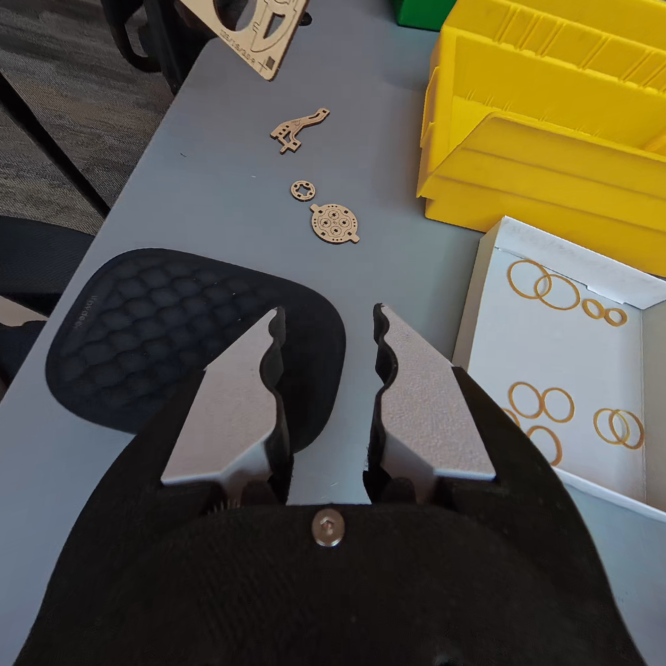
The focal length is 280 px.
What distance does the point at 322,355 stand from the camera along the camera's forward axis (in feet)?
0.64

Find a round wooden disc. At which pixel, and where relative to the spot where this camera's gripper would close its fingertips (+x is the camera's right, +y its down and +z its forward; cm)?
(334, 224), offset (0.3, -8.3, 9.4)

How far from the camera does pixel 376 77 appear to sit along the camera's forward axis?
0.32m

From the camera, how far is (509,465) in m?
0.06

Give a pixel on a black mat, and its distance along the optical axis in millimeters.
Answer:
[144,335], 181 millimeters

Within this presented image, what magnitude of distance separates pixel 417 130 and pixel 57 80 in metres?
1.71

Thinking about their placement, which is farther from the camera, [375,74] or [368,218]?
[375,74]

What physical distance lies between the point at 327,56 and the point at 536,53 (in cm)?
22.0

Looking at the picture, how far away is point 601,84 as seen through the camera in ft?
0.97

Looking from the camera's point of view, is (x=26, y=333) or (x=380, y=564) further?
(x=26, y=333)

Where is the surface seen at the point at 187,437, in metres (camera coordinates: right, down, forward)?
(-0.037, 0.026, 0.071)

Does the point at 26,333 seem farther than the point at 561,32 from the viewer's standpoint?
Yes

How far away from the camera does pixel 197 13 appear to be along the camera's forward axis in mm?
148

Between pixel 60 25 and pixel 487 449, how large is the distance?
2237 mm

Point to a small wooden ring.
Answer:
[303, 190]

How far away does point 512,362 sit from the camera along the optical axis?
0.23 m

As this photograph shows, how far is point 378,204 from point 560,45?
242 mm

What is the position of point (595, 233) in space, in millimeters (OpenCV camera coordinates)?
(228, -86, 243)

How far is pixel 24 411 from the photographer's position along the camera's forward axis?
17.5cm

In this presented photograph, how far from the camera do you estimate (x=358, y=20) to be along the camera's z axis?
1.175ft
